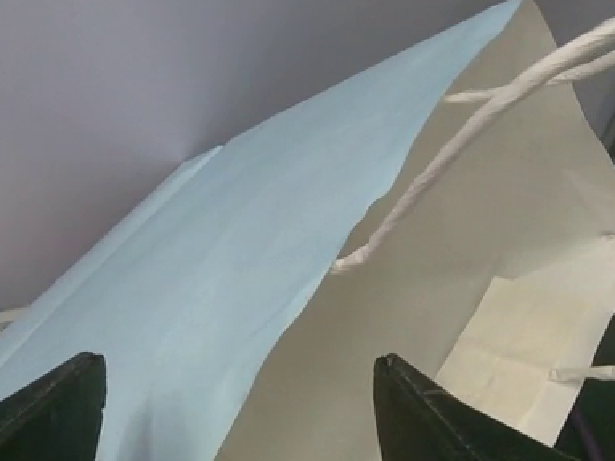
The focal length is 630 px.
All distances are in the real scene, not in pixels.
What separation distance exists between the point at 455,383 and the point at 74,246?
0.320 metres

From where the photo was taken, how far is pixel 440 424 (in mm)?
98

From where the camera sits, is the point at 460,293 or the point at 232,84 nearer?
the point at 460,293

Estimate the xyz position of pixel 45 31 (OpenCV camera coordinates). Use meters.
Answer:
(-0.140, -0.106, 0.337)

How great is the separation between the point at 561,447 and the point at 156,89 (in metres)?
0.341

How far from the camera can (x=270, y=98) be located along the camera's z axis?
41.3 cm

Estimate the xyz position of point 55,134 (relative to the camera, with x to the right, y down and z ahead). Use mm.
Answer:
(-157, -60, 387)

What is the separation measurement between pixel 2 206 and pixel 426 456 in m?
0.394

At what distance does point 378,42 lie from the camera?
1.321 feet

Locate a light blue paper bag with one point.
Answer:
(214,254)

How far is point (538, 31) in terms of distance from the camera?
252 mm

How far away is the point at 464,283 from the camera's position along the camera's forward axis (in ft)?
0.912

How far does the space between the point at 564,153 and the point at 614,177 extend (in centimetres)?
2.5

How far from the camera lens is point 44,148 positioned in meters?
0.393

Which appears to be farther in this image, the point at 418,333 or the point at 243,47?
the point at 243,47

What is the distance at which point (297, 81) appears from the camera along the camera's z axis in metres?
0.408

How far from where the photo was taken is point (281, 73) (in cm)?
40.0

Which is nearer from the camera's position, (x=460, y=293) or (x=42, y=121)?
(x=460, y=293)
